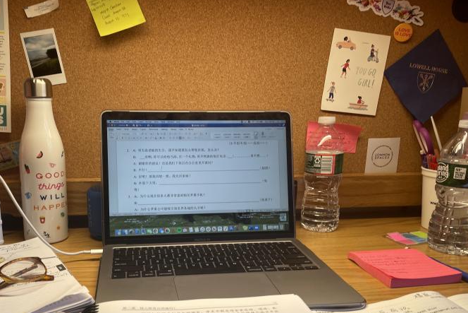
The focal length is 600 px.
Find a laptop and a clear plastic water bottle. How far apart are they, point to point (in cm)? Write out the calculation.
Laptop: at (206, 210), depth: about 85.8 cm
Clear plastic water bottle: at (322, 177), depth: about 99.2 cm
Offset in the image plane: about 20.3 cm
Depth offset = 99.2 - 85.8 = 13.4 cm
Total distance = sqrt(offset in the image plane^2 + depth offset^2) = sqrt(20.3^2 + 13.4^2) = 24.3 cm
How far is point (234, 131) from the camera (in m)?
0.866
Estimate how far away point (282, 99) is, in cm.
96.7
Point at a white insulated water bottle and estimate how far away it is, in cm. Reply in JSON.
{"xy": [43, 165], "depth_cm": 83.3}
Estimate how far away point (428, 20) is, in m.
0.966
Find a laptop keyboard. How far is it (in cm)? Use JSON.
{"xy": [208, 258], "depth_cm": 79.1}
